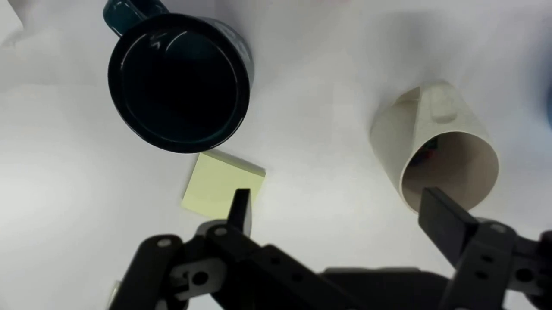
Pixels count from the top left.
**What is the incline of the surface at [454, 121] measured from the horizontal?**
36°

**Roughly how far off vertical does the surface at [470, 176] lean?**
0°

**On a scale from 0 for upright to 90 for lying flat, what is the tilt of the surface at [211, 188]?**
89°

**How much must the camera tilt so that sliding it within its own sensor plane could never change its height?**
27°

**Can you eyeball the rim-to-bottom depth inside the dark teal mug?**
0.089 m

